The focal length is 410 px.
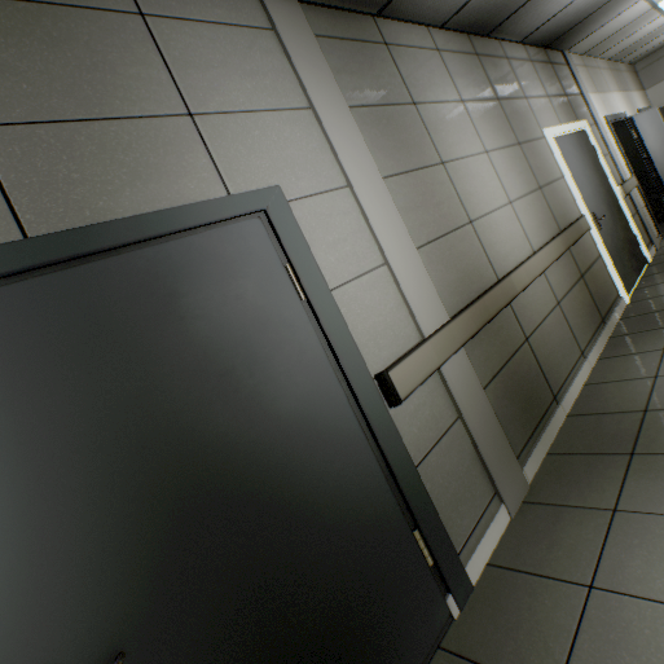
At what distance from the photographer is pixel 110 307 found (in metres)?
1.34

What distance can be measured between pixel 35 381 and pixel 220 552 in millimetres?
812

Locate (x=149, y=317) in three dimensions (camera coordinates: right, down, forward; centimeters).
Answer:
(-65, -5, 142)

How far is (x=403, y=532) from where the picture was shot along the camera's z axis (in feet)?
6.47

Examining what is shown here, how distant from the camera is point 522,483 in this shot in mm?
2663

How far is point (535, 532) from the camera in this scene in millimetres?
2346

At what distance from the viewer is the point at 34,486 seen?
3.67 feet

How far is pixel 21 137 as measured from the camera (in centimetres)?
128

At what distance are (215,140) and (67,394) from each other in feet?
4.07

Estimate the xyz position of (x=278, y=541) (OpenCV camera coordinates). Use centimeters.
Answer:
(-20, 77, 156)

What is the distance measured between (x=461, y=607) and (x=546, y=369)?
1905mm

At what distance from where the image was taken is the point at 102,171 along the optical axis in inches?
56.6

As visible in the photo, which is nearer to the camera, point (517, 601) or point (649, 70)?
point (517, 601)

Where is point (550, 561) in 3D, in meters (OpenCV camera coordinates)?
(1.03, 1.09, 2.14)

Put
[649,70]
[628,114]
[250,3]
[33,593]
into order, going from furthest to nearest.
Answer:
[649,70] → [628,114] → [250,3] → [33,593]

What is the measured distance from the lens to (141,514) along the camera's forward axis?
1.28 meters

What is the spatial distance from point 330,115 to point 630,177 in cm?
645

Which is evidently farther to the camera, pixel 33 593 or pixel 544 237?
pixel 544 237

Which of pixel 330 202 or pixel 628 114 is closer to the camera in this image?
pixel 330 202

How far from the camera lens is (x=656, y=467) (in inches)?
95.1

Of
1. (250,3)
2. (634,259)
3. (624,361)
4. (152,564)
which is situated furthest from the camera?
(634,259)

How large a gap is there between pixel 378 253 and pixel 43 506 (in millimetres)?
1877

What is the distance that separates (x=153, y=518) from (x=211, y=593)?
1.05 ft
